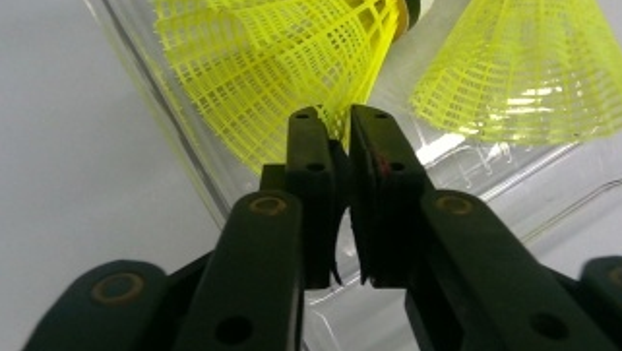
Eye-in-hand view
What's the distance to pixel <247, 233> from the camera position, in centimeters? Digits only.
7.1
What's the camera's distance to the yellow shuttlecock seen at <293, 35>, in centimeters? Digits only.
10.6
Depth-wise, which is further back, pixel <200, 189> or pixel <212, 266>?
pixel <200, 189>
